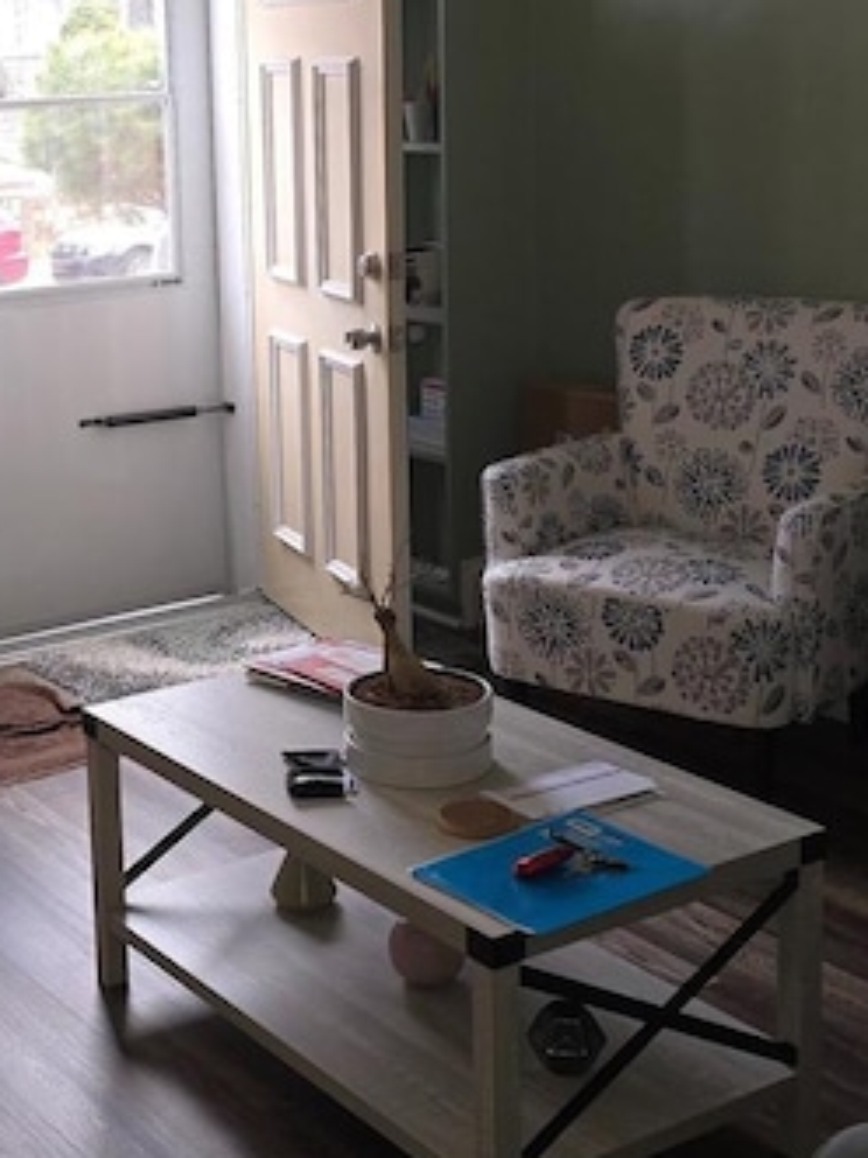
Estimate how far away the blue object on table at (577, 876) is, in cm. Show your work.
Edge pixels: (415, 879), (704, 869)
True size ≈ 35.8 cm
Size in pixels = sqrt((704 - 415)^2 + (879 - 869)^2) = 289 px
Focal length ≈ 1960 px
Depth = focal length * true size / size in pixels = 1960 * 35.8 / 289 = 242.8 cm
